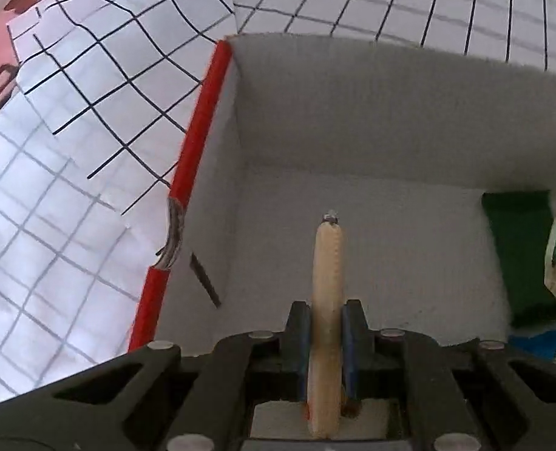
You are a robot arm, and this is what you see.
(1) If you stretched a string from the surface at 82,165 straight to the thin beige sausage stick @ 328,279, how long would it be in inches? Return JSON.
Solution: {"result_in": 9.8}
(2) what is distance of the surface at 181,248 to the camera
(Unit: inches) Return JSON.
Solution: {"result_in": 6.9}
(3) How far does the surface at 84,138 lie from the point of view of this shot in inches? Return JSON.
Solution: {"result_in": 12.5}
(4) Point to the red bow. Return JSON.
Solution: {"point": null}
